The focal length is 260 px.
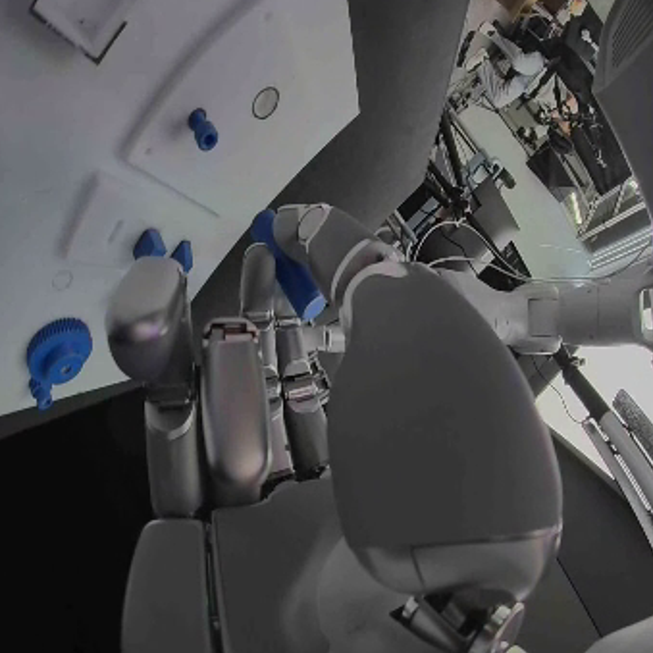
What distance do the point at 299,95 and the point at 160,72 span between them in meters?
0.11

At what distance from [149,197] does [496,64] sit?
9.745ft

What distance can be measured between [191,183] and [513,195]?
334.8 centimetres

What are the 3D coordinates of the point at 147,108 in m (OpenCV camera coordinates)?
(-0.097, -0.092, 0.101)

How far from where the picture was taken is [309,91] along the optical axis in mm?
172

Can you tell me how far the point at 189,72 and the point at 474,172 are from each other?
1.67 metres

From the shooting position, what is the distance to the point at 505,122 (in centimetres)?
220.0

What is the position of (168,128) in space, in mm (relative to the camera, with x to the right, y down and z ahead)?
(-92, -90, 116)

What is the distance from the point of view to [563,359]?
19.75 inches

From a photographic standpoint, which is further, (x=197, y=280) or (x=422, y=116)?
(x=422, y=116)

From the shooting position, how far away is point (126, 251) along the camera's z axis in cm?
15.2

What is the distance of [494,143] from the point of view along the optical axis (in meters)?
2.31

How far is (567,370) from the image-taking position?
0.50 m

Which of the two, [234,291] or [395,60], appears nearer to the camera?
[395,60]

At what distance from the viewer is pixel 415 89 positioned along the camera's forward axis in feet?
0.88

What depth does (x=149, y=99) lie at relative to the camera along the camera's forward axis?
0.10 m

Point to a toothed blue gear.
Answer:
(58, 355)

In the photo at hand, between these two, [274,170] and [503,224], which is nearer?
[274,170]
